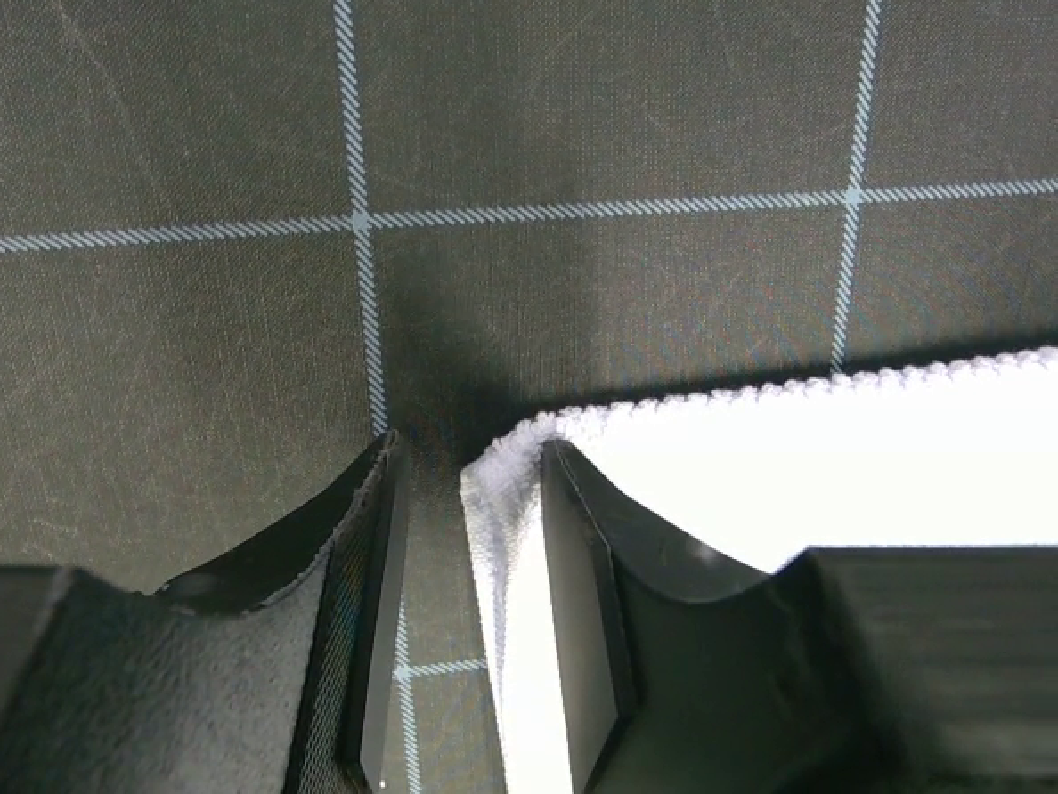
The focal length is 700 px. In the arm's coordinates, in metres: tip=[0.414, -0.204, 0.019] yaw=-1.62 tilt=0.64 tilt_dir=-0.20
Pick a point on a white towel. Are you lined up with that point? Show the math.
White towel: at (937, 454)
Going straight down, the gripper lands at: (471, 448)
Gap right in the picture ≈ 0.111 m
Gap up in the picture ≈ -0.006 m
Picture right, in the arm's axes = (cos(yaw), sin(yaw)) = (cos(-1.62), sin(-1.62)) = (-0.049, -0.999)
Picture up, in the arm's axes = (-sin(yaw), cos(yaw)) = (0.999, -0.049)
Move = gap right × picture right + gap up × picture up = 0.111 × (-0.049, -0.999) + (-0.006) × (0.999, -0.049) = (-0.011, -0.111) m
New position = tip + move = (0.414, -0.204) + (-0.011, -0.111) = (0.403, -0.315) m
Length of the move = √((-0.011)² + (-0.111)²) = 0.112 m
Lined up (within 0.02 m)? 0.112 ≥ 0.02, so no
